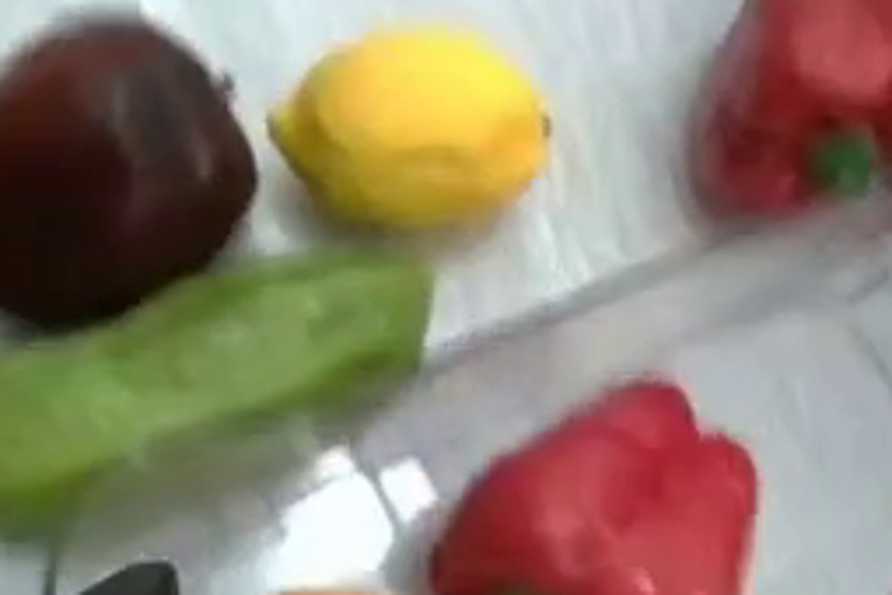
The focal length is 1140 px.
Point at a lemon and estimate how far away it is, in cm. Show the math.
Pixel: (404, 124)
Opposite edges: (271, 126), (547, 126)
Span in the image = 547 - 271 = 276 px
Real span ~ 7.2 cm
Distance from the camera = focal length * real span / span in the image = 1140 * 7.2 / 276 = 29.7 cm
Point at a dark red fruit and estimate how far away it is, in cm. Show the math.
Pixel: (89, 166)
Opposite edges: (16, 55), (156, 289)
Span in the image = sqrt((156 - 16)**2 + (289 - 55)**2) = 273 px
Real span ~ 6.3 cm
Distance from the camera = focal length * real span / span in the image = 1140 * 6.3 / 273 = 26.3 cm
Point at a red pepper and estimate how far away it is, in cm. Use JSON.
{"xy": [596, 537], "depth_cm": 24.5}
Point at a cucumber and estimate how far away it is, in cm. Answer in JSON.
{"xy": [180, 383], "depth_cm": 25.8}
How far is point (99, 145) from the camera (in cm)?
24.5
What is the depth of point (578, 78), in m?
0.34
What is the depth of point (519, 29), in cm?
34.2
